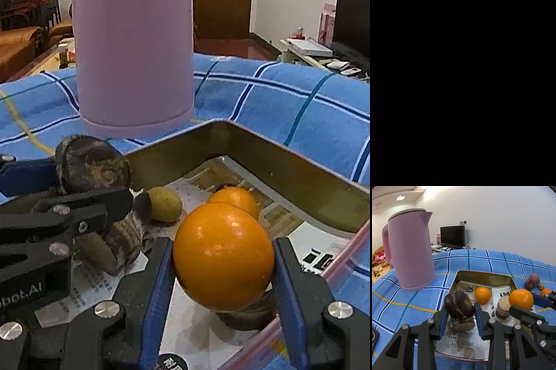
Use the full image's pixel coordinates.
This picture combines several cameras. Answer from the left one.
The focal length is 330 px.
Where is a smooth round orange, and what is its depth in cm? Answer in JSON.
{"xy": [222, 261], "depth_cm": 9.9}
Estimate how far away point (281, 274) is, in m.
0.095
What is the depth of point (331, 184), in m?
0.213
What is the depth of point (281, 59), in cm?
253.4
